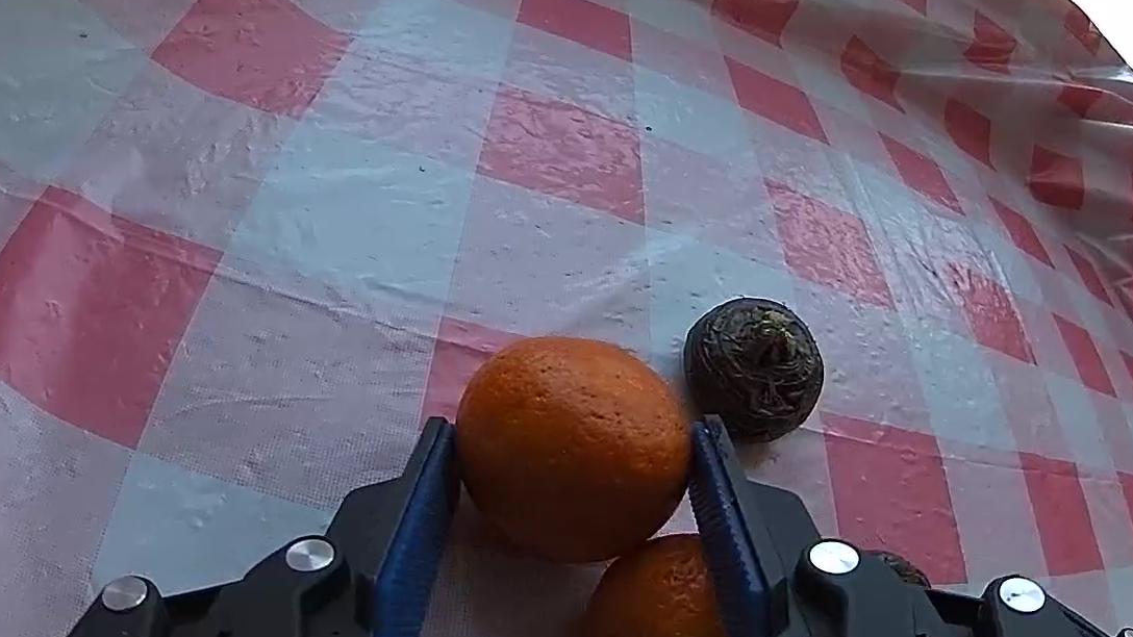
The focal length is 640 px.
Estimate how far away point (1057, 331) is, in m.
0.301
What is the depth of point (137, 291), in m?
0.123
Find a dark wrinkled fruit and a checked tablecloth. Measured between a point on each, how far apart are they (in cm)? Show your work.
Dark wrinkled fruit: at (754, 368), depth ≈ 15.4 cm
Checked tablecloth: at (262, 171), depth ≈ 16.0 cm
Gap across the image ≈ 14.0 cm
Depth gap = 16.0 − 15.4 = 0.6 cm
Straight-line distance = √(gap across the image² + depth gap²) = √(14.0² + 0.6²) = 14.0 cm
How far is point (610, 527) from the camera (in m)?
0.105
